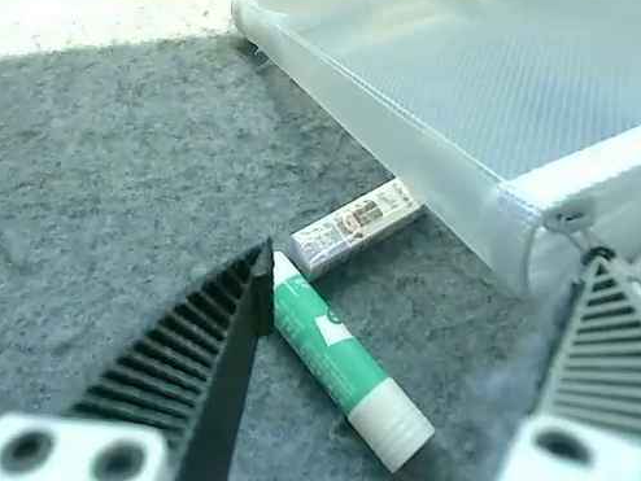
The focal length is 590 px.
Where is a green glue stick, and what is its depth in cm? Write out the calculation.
Location: (341, 357)
Edge pixels: (315, 378), (359, 341)
Span in pixels = √((359 - 315)² + (378 - 341)²) = 57 px
Physical span ≈ 1.9 cm
Depth = focal length · physical span / span in pixels = 590 · 1.9 / 57 = 19.7 cm
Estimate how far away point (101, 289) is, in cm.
22.7
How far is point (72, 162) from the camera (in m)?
0.261
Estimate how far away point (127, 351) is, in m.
0.095
